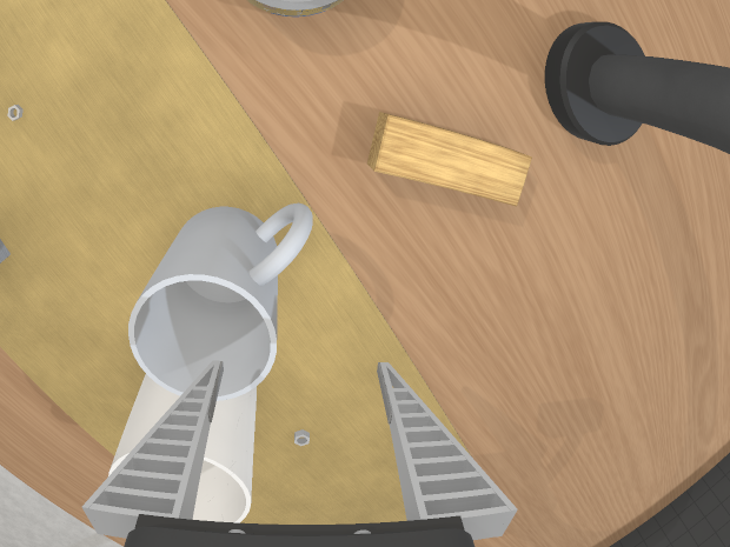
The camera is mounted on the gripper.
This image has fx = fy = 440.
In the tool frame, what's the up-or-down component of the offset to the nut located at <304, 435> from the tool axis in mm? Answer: 162 mm down.
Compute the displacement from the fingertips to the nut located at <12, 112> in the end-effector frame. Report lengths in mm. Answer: 197 mm to the left; 116 mm up; 113 mm forward.
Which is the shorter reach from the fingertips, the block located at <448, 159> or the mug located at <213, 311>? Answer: The mug.
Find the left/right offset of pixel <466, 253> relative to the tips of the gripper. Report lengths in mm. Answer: 121 mm to the right.
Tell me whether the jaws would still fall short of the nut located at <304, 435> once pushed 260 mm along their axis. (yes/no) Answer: No.
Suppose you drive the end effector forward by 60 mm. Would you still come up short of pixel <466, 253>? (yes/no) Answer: Yes.
